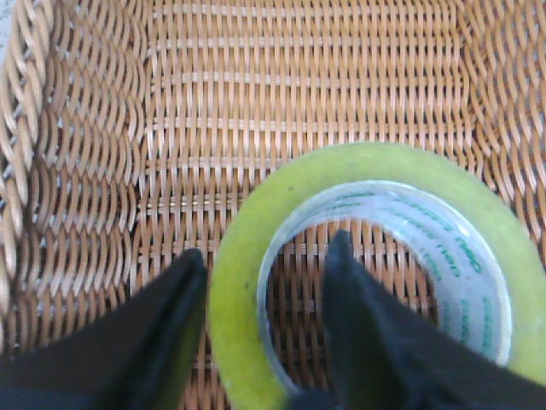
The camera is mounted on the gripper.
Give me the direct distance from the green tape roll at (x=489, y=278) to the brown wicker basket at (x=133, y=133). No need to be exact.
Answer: ~6 inches
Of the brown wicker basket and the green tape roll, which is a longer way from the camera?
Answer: the brown wicker basket
